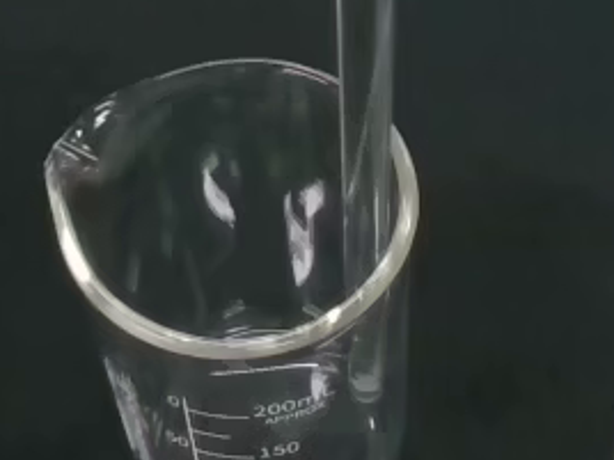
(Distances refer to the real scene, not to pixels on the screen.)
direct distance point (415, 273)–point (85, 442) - 94 mm
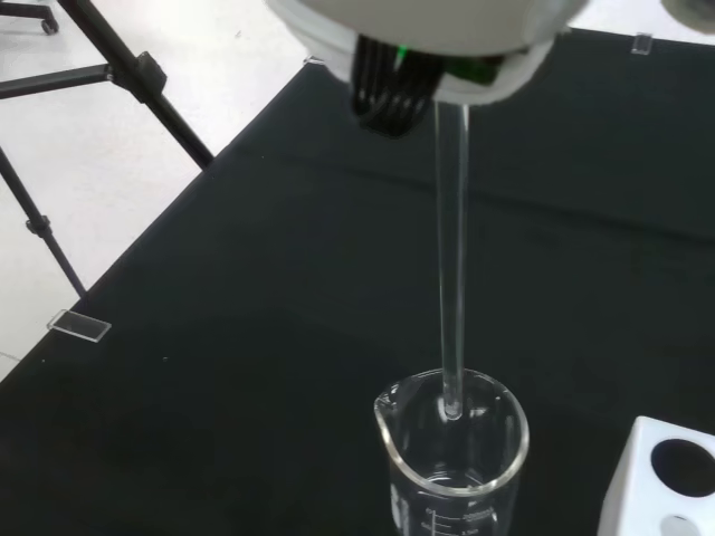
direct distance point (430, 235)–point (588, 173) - 160 mm
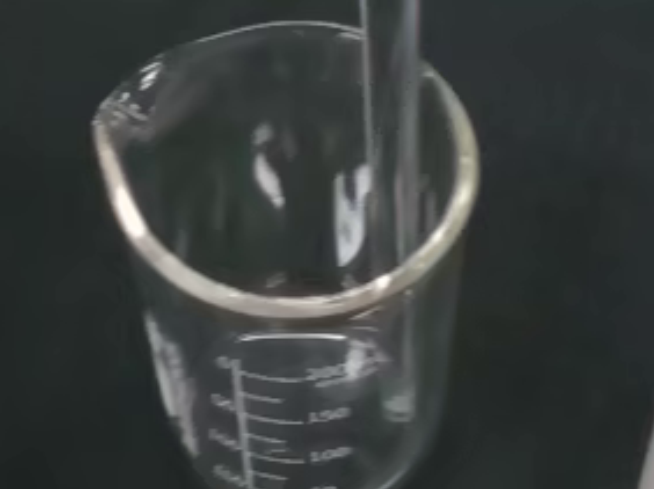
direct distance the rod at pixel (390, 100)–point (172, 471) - 106 mm
